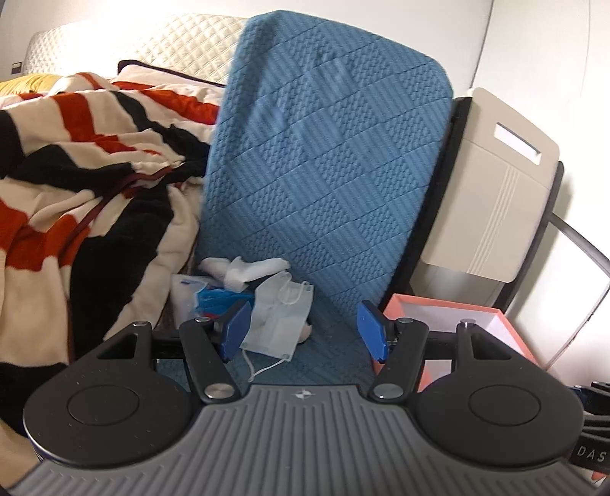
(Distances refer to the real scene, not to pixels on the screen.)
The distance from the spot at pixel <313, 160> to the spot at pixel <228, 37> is 92.6 centimetres.
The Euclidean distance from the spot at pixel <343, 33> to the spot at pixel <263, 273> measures 40.7 centimetres.
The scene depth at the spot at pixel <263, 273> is 47.0 centimetres.
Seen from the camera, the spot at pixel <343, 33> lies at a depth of 35.0 centimetres.
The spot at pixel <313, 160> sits 42.8 centimetres from the camera.
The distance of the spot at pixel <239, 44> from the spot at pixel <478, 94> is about 40.0 centimetres.
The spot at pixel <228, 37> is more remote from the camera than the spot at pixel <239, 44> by 57.8 centimetres.
